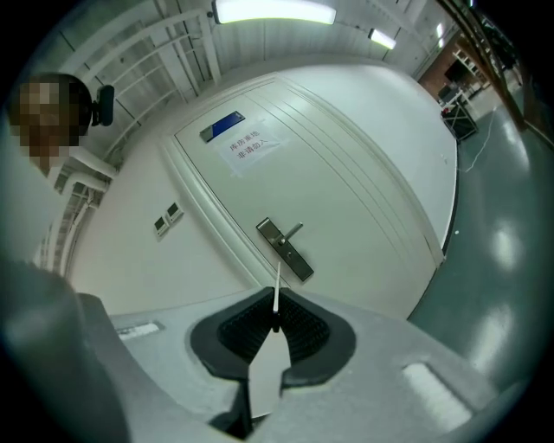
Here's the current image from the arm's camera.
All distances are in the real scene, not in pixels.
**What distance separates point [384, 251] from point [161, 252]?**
They're about 46.4 inches apart.

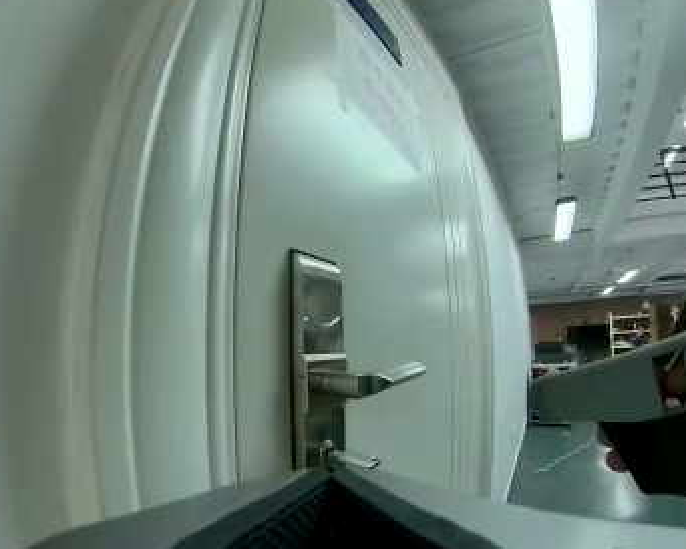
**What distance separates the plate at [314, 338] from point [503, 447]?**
They're about 62.0 inches apart.

